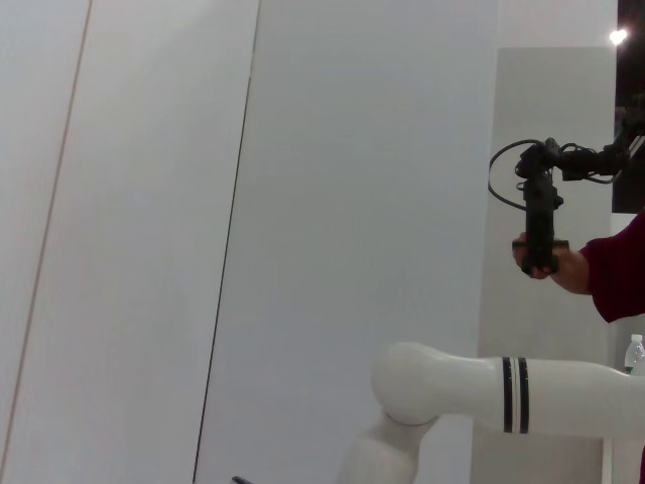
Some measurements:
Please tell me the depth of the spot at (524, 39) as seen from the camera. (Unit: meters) About 1.956m
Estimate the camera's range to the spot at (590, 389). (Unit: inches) About 21.3in
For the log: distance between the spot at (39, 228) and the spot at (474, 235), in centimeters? About 58.6cm
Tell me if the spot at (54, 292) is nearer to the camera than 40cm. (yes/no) No
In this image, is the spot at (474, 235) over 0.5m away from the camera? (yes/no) Yes
